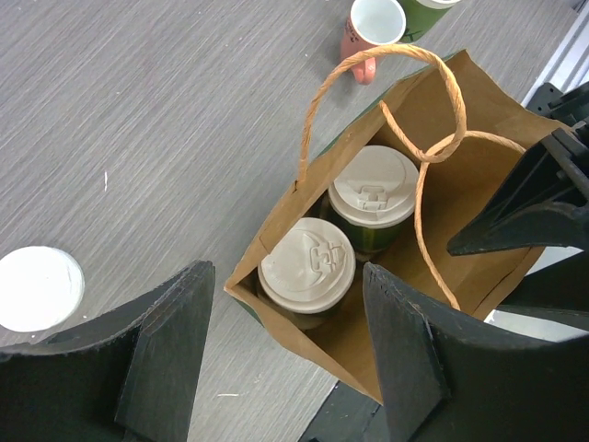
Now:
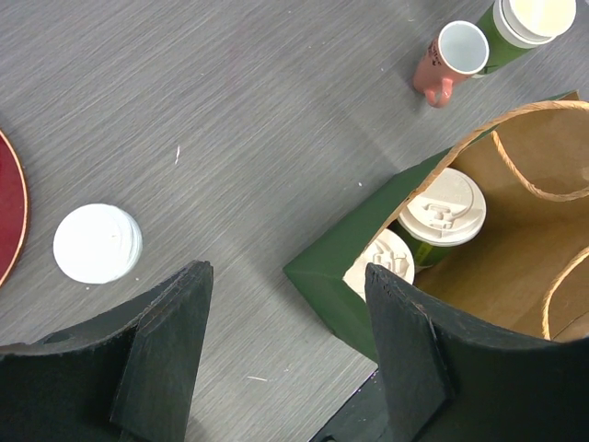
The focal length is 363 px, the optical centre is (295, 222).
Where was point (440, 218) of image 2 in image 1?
[374, 199]
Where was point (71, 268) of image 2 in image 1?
[11, 320]
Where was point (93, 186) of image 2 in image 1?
[21, 229]
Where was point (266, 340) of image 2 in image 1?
[231, 354]
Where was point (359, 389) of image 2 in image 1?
[335, 387]
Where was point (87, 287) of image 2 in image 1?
[33, 335]
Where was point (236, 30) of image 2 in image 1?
[147, 41]
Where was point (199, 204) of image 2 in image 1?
[137, 228]
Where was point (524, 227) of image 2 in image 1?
[462, 193]
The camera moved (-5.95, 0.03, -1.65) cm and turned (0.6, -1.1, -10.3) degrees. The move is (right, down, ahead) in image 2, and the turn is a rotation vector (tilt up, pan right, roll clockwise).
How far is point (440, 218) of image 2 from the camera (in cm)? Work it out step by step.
Same point in image 1: (374, 199)
Lens distortion: small
Corrected for the turn = (374, 199) rotated by (-0.6, 1.1, 10.3) degrees = (384, 218)
Disparity in x = 384 − 440 = -56 px
Pixels from centre = 384 − 295 = 89 px
Depth = (focal length × move right − pixels from centre × move ahead) ÷ disparity = (363 × (-5.95) − 89 × (-1.65)) ÷ (-56) = (-2159.85 − (-146.85)) ÷ (-56) = -2013 ÷ (-56) = 35.9 cm
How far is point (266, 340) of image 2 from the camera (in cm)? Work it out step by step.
Same point in image 1: (231, 354)
Lens distortion: small
Corrected for the turn = (231, 354) rotated by (-0.6, 1.1, 10.3) degrees = (215, 345)
Disparity in x = 215 − 266 = -51 px
Pixels from centre = 215 − 295 = -80 px
Depth = (focal length × move right − pixels from centre × move ahead) ÷ disparity = (363 × (-5.95) − (-80) × (-1.65)) ÷ (-51) = (-2159.85 − 132) ÷ (-51) = -2291.85 ÷ (-51) = 44.9 cm
